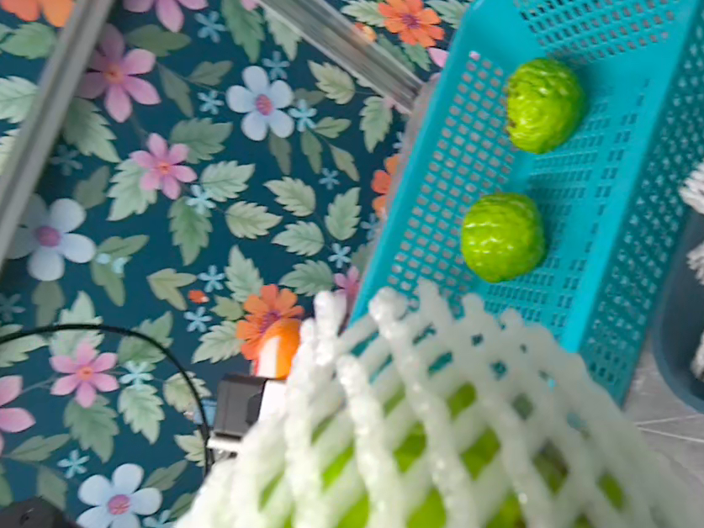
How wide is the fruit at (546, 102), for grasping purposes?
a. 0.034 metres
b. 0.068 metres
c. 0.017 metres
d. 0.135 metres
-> b
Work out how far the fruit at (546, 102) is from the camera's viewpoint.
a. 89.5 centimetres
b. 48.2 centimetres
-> b
